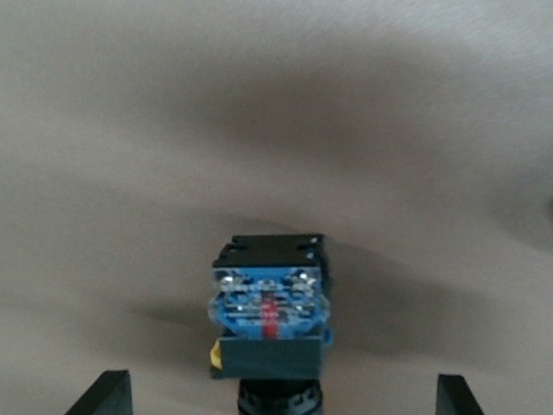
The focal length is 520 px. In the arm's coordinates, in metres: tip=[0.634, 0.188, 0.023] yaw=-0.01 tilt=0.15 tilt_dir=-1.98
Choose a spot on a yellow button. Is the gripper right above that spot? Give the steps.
Yellow button: pixel (278, 376)
Spot straight below the gripper: (288, 384)
Error right in the picture ~ -0.004 m
Error up in the picture ~ 0.003 m
Picture right, in the arm's axes = (cos(yaw), sin(yaw)) = (cos(-0.01), sin(-0.01)) = (1.000, -0.010)
Picture up, in the arm's axes = (-sin(yaw), cos(yaw)) = (0.010, 1.000)
Move = error right * picture right + error up * picture up = -0.004 * (1.000, -0.010) + 0.003 * (0.010, 1.000) = (-0.004, 0.003) m
New position = tip + move = (0.634, 0.188) + (-0.004, 0.003) = (0.630, 0.191) m
Distance to move = sqrt((-0.004)**2 + 0.003**2) = 0.005 m
Lined up (within 0.02 m)? 0.005 < 0.02, so yes
